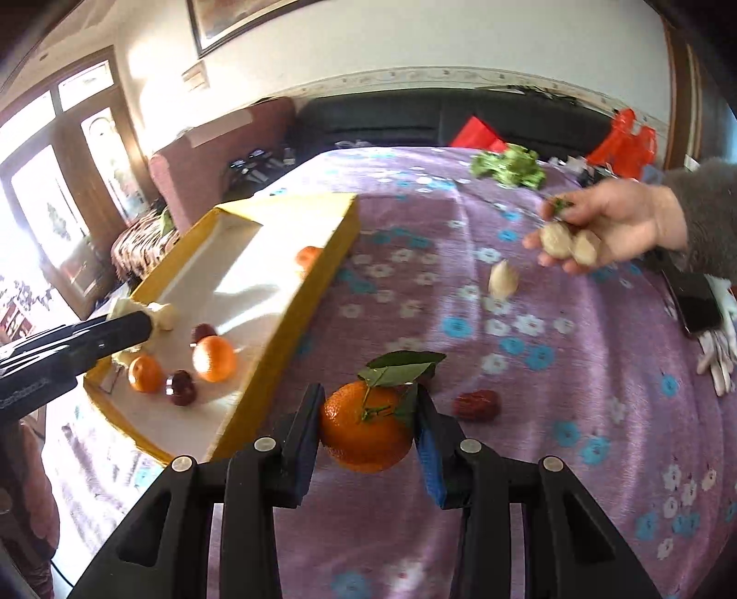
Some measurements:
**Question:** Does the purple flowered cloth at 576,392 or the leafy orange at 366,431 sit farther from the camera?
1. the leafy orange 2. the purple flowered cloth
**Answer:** 2. the purple flowered cloth

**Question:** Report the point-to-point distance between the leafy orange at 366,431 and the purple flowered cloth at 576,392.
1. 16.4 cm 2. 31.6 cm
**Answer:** 1. 16.4 cm

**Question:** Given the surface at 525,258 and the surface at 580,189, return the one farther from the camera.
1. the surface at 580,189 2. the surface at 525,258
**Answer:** 1. the surface at 580,189

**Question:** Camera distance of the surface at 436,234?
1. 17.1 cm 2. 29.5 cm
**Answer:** 2. 29.5 cm

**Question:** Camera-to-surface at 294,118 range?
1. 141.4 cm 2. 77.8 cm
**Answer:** 1. 141.4 cm

